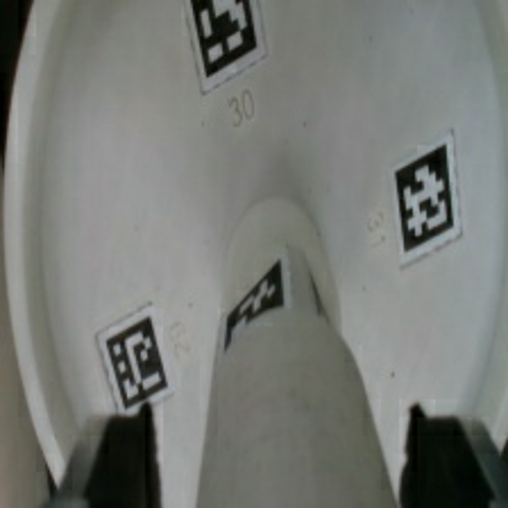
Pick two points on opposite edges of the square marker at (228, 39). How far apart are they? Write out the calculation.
Physical size: about 2.5 cm
Opposite edges: (193, 47), (262, 33)
Size in pixels = sqrt((262 - 193)^2 + (47 - 33)^2) = 70 px
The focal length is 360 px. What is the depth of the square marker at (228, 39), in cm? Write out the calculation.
Depth = focal length * physical size / size in pixels = 360 * 2.5 / 70 = 12.9 cm
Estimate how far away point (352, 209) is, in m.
0.140
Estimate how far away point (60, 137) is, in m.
0.135
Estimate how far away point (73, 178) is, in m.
0.138
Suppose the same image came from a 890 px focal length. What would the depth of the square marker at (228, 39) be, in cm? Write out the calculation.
Depth = focal length * physical size / size in pixels = 890 * 2.5 / 70 = 31.8 cm
